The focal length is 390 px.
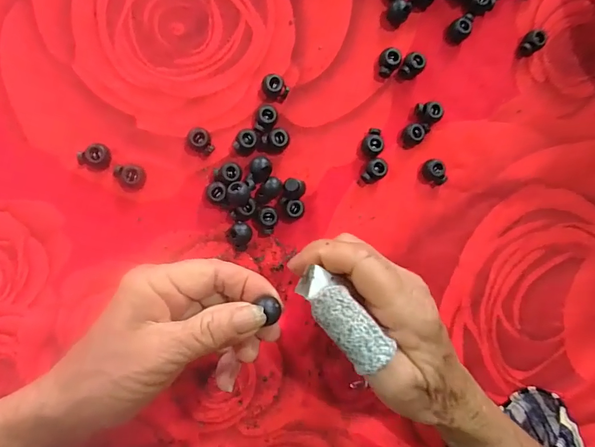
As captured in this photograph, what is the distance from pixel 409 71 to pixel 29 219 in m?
0.275

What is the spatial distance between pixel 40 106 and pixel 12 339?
15.0 cm

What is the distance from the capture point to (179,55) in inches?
10.29

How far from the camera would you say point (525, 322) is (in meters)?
0.306

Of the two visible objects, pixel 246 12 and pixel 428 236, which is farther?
pixel 428 236

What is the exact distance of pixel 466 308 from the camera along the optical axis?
11.77 inches

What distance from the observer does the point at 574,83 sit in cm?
31.8

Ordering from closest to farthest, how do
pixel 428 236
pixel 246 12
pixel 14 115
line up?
1. pixel 14 115
2. pixel 246 12
3. pixel 428 236

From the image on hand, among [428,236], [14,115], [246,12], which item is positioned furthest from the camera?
[428,236]

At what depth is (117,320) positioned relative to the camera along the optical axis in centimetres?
19.1

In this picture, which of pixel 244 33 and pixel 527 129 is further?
pixel 527 129

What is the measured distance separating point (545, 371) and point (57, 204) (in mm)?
377

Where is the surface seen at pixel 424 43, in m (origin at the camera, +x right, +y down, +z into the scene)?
(0.094, -0.133, 0.294)

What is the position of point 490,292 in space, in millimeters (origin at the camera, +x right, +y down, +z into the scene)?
(146, 52, 304)

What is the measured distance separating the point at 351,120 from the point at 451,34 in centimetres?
10.0

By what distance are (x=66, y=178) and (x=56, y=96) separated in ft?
0.174

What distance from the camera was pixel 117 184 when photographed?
9.94 inches

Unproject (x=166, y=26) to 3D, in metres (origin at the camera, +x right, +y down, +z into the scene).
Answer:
(-0.089, -0.133, 0.258)

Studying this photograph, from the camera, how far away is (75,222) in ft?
0.810

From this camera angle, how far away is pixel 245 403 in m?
0.267

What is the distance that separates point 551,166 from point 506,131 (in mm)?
47

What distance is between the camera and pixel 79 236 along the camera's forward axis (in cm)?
24.8

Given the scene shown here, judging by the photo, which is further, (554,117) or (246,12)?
(554,117)
